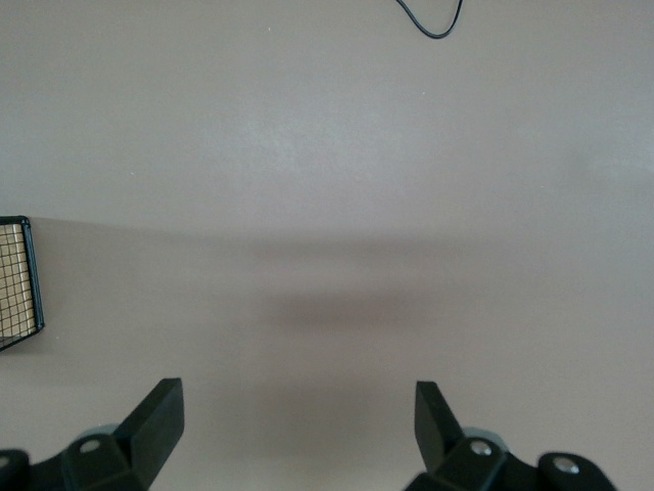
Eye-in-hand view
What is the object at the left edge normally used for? It looks like a basket, which is normally used for holding or storing things.
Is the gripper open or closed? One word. Open
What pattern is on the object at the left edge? It has a grid of thin dark lines over a beige background.
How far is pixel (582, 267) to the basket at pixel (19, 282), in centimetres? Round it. 75 cm
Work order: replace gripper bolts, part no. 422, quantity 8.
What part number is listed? The part number listed is 422.
